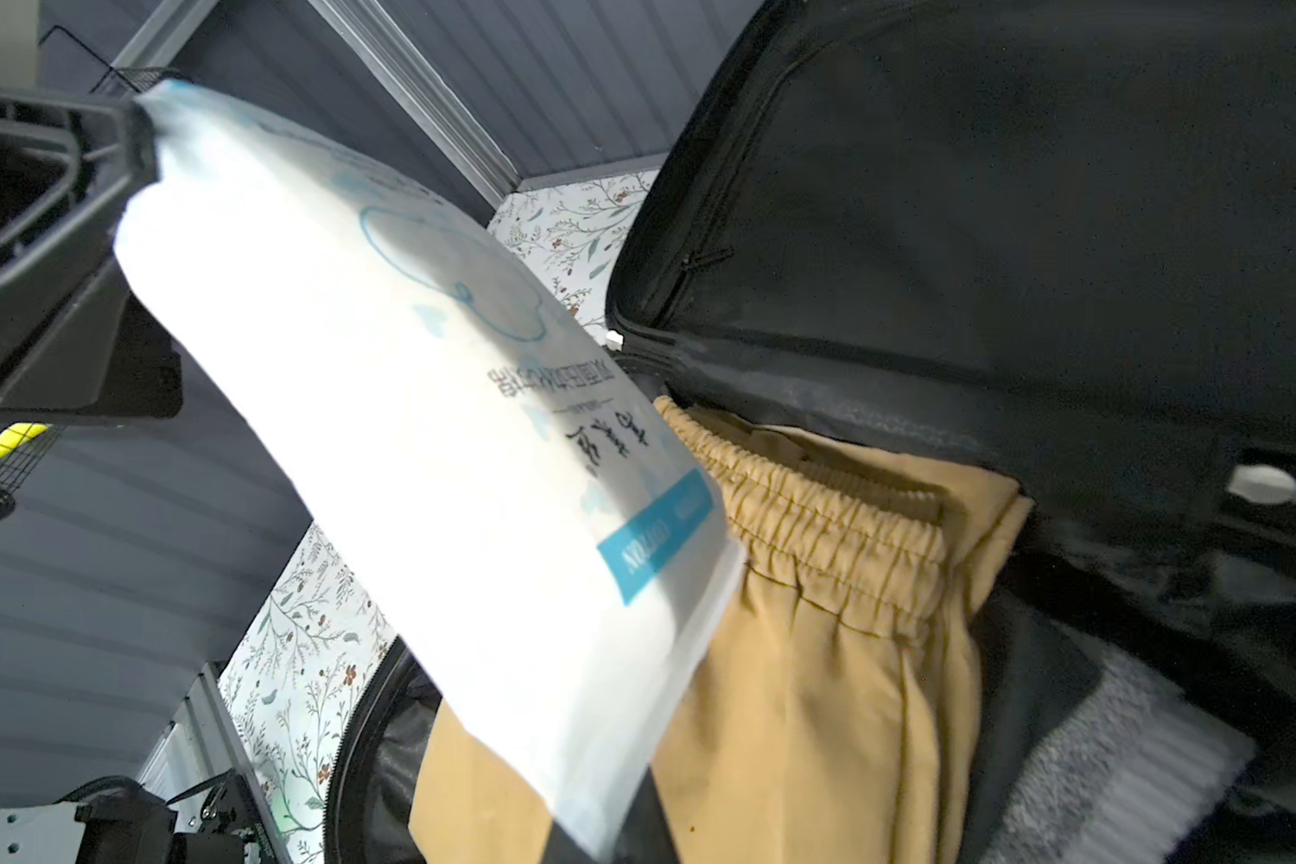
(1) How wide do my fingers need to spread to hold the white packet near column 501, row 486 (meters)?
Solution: Best guess: 0.060m.
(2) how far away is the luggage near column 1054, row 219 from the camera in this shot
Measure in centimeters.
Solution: About 25.8cm from the camera.
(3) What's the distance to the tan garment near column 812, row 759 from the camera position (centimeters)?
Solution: About 19.3cm.
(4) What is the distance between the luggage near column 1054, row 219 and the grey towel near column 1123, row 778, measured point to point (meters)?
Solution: Approximately 0.210m.
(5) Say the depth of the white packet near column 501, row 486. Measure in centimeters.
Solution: Estimated at 8.8cm.
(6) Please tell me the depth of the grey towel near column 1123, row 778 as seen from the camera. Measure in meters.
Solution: Roughly 0.173m from the viewpoint.
